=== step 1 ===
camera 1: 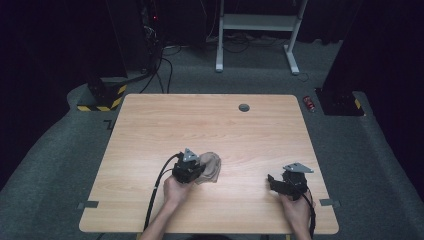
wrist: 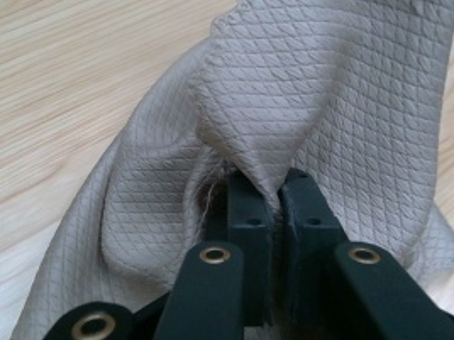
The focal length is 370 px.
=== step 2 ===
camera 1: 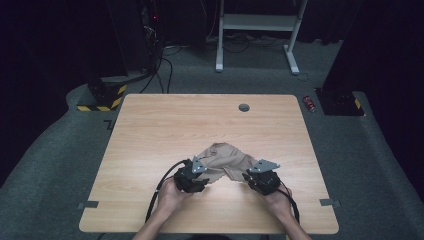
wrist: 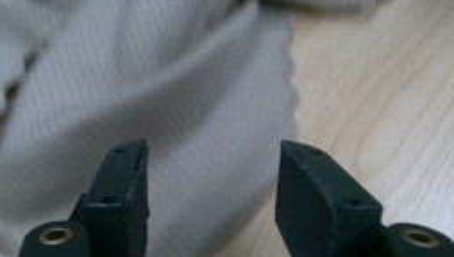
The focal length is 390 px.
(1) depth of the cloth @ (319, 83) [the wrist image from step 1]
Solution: ~8.9cm.
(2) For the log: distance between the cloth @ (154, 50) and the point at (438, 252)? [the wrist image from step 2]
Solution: ~10.7cm.
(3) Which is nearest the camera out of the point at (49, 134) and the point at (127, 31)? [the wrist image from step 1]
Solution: The point at (49, 134).
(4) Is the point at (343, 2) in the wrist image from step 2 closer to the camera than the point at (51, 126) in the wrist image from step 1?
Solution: No.
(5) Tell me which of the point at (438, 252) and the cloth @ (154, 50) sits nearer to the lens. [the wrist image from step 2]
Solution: The point at (438, 252).
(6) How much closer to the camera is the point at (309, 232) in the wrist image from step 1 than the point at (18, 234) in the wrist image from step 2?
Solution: 4.7cm.
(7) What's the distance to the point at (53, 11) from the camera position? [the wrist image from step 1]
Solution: ~16.1cm.
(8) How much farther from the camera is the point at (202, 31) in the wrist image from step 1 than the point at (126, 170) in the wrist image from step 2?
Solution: 8.3cm.
